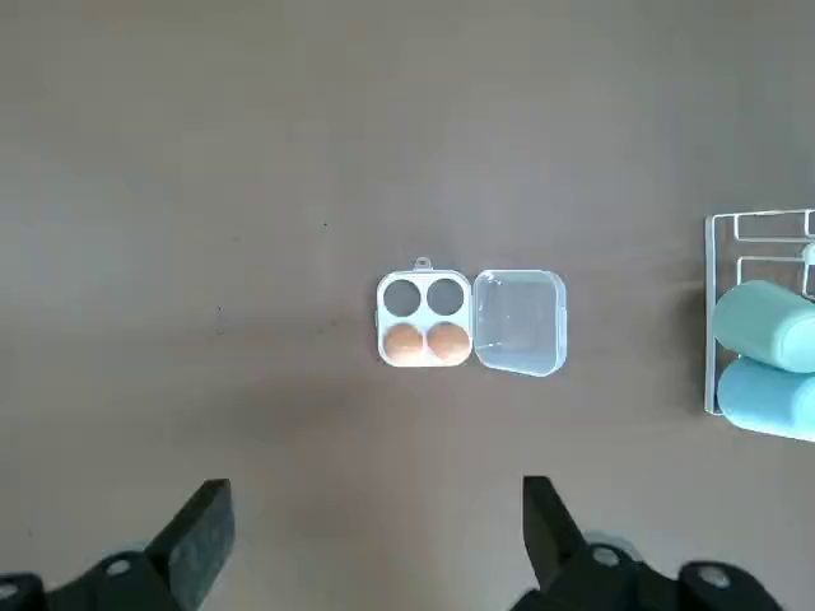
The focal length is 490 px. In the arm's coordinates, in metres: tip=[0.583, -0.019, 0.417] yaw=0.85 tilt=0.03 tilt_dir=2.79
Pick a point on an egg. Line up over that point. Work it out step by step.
Egg: pixel (448, 340)
Spot straight below the gripper: (406, 329)
Error right in the image ≈ 0.045 m
Error up in the image ≈ -0.011 m
Image right, in the arm's axes = (cos(yaw), sin(yaw)) = (cos(0.85), sin(0.85)) = (0.660, 0.751)
Image up, in the arm's axes = (-sin(yaw), cos(yaw)) = (-0.751, 0.660)
Move = error right × image right + error up × image up = 0.045 × (0.660, 0.751) + (-0.011) × (-0.751, 0.660) = (0.038, 0.027) m
Target = tip + move = (0.583, -0.019) + (0.038, 0.027) = (0.621, 0.008) m
Length of the move = √(0.038² + 0.027²) = 0.047 m
Already lined up (within 0.02 m)? 0.047 ≥ 0.02, so no
